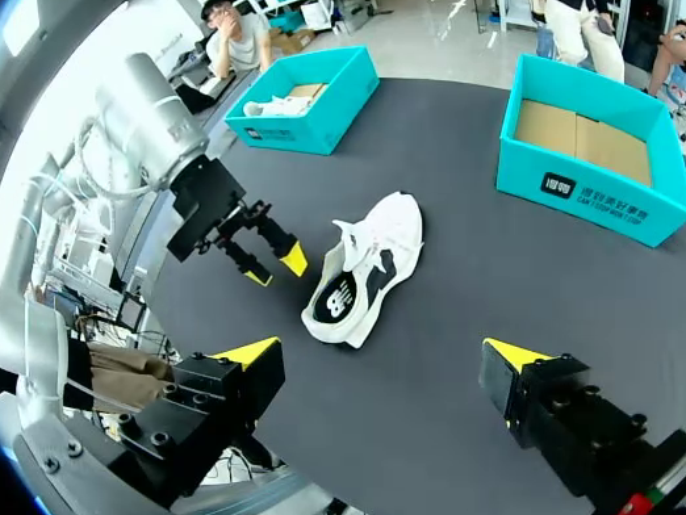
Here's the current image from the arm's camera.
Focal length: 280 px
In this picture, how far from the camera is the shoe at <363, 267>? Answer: About 39.8 centimeters
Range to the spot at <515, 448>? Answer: About 29.1 centimeters
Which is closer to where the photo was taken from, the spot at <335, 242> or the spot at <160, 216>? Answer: The spot at <335, 242>
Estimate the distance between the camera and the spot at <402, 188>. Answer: About 53.3 centimeters
